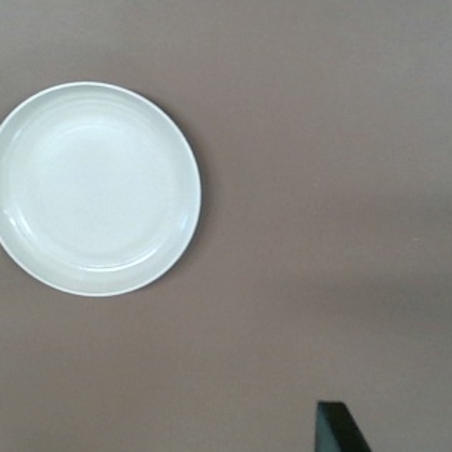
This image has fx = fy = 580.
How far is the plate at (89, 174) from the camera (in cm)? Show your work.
Actual size: about 20.2 cm
Edge pixels: (91, 82), (91, 295)
Size in pixels = 295 - 82 = 213 px
Distance = focal length * actual size / size in pixels = 580 * 20.2 / 213 = 55.0 cm
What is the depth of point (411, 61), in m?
0.504
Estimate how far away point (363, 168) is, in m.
0.528
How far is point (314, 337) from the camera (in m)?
0.569
